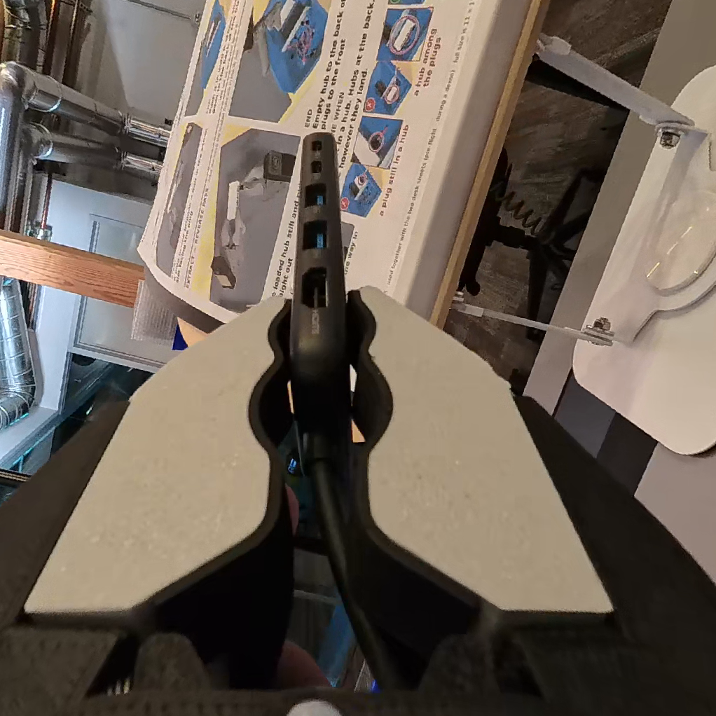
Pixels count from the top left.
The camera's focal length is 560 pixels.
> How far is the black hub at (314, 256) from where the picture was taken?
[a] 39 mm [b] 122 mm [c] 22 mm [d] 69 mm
[b] 122 mm
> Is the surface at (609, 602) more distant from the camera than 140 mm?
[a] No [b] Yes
[a] No
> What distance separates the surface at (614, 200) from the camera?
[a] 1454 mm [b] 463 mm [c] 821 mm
[b] 463 mm
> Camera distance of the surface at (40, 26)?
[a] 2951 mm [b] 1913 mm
[a] 2951 mm
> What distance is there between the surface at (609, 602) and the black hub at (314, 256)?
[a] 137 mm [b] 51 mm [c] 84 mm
[c] 84 mm
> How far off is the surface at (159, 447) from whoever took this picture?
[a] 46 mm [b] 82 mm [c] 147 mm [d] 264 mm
[b] 82 mm
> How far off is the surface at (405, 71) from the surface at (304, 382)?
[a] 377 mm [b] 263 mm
[b] 263 mm
